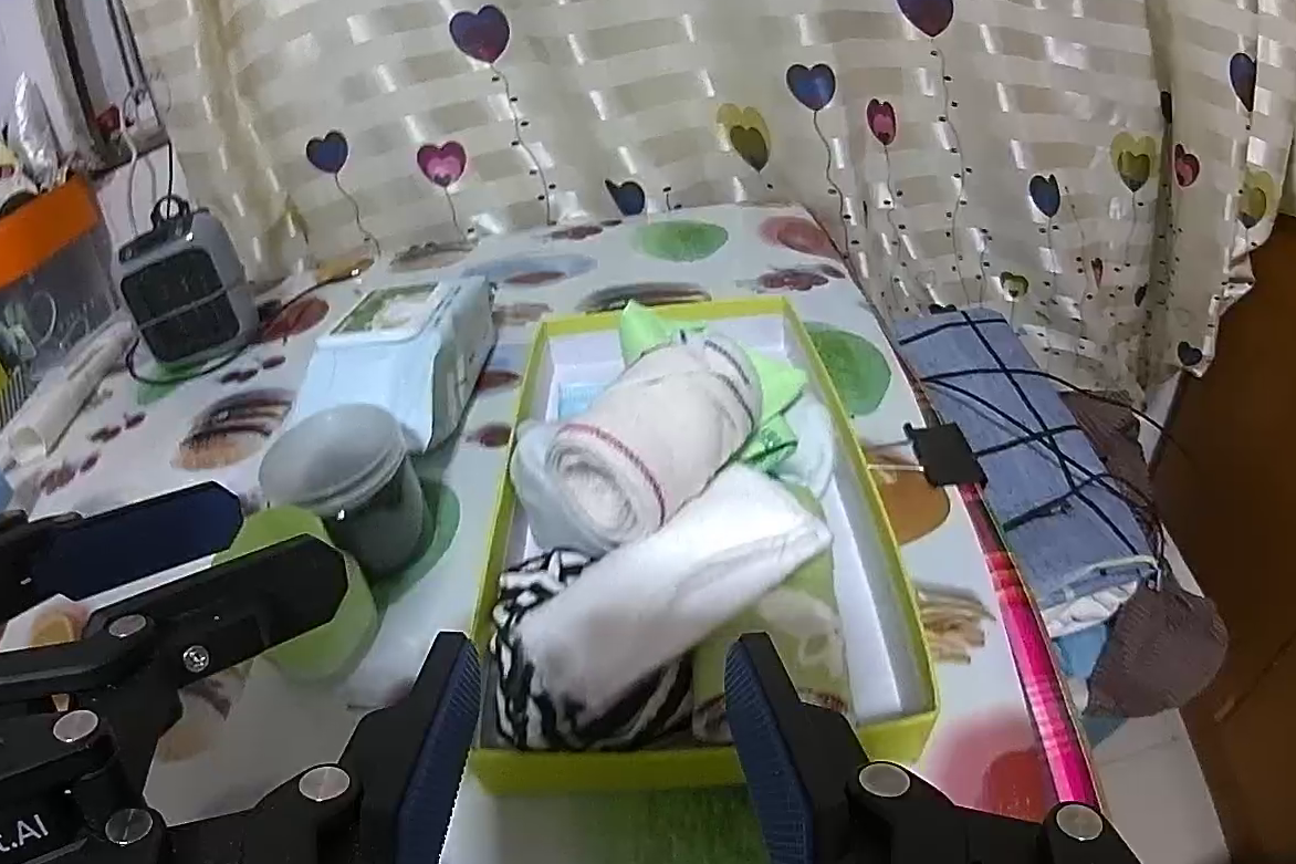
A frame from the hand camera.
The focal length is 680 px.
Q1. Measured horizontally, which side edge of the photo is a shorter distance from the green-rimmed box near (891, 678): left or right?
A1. right

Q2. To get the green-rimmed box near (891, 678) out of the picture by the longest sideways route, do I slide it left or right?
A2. left

